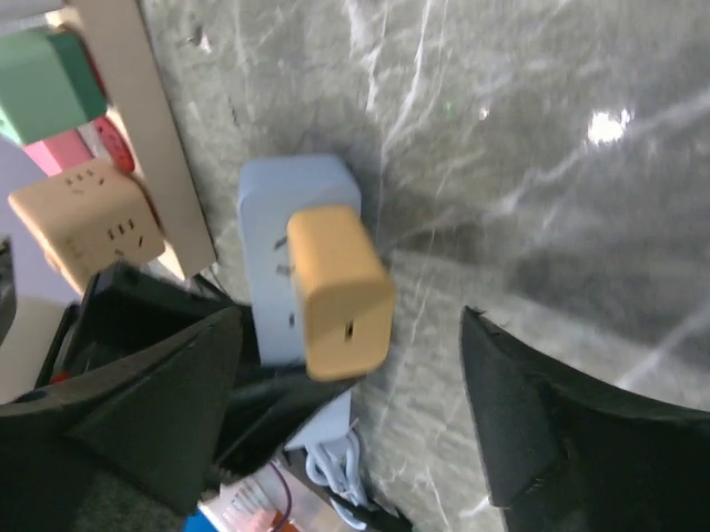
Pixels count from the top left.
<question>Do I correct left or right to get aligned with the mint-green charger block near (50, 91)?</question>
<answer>Left</answer>
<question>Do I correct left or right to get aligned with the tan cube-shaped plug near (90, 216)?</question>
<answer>Left</answer>
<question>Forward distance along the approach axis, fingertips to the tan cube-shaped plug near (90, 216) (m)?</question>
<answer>0.090 m</answer>
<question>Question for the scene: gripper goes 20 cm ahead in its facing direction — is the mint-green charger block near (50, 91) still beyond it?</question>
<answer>No</answer>
